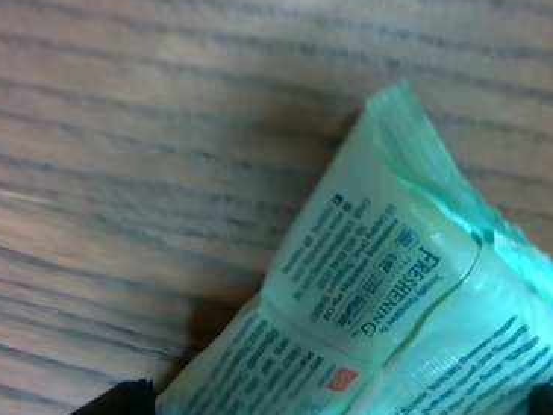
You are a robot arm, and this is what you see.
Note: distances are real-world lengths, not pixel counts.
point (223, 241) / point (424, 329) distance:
2 inches
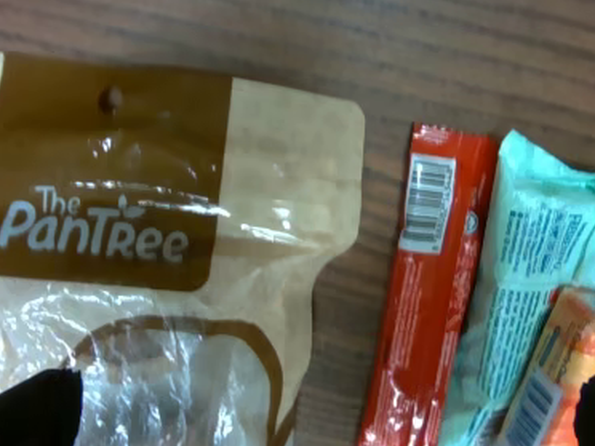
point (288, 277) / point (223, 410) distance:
2 inches
